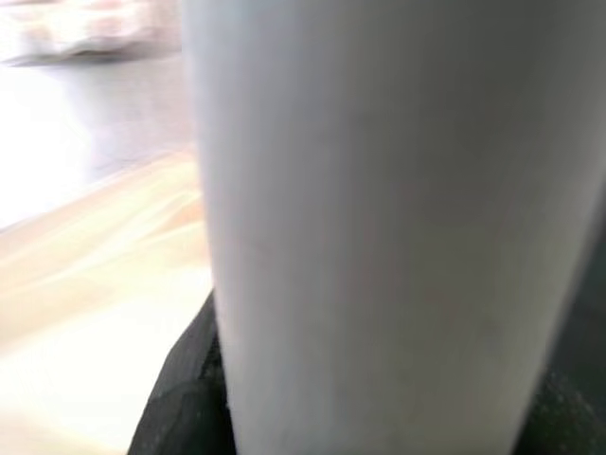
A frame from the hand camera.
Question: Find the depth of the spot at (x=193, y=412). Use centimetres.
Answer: 5.8 centimetres

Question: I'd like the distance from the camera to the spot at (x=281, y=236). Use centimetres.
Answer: 5.0 centimetres

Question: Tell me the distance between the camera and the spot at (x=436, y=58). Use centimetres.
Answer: 3.9 centimetres

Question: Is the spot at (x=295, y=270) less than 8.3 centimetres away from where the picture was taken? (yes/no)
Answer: yes

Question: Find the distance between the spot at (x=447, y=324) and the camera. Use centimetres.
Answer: 5.2 centimetres

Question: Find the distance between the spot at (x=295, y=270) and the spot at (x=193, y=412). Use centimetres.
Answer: 2.8 centimetres

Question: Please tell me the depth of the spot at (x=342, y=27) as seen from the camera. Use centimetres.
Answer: 3.9 centimetres

